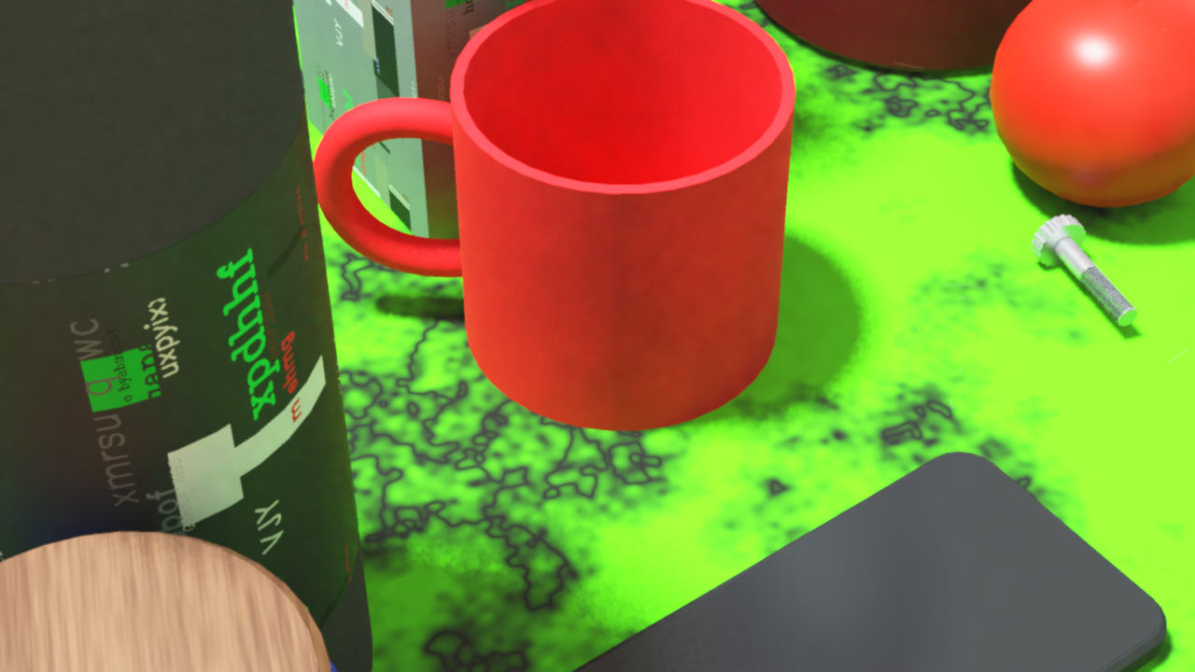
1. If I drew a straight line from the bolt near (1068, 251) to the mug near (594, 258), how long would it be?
14.5 cm
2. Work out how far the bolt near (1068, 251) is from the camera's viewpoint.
55.0 cm
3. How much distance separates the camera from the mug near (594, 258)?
47.7 cm
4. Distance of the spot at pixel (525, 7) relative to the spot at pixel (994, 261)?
14.7 cm
